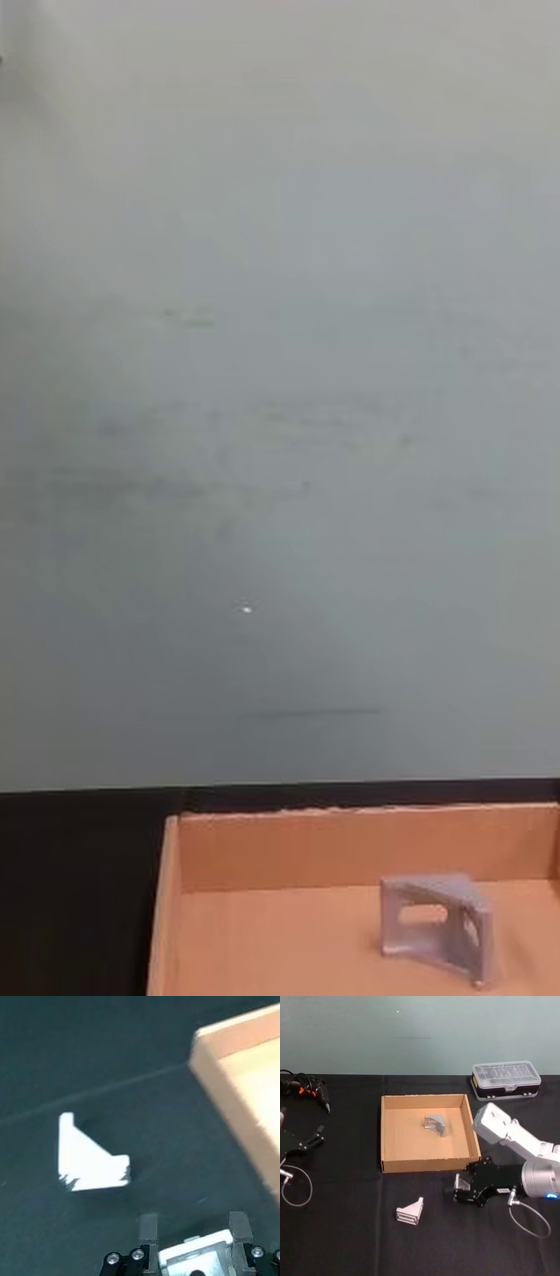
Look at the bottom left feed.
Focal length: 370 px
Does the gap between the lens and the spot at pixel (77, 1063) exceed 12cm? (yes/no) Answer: Yes.
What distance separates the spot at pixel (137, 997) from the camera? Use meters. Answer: 0.334
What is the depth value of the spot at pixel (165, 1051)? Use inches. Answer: 12.0
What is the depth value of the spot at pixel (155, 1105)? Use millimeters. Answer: 280
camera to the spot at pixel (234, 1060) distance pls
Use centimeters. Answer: 30.1
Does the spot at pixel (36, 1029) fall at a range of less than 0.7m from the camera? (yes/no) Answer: Yes.
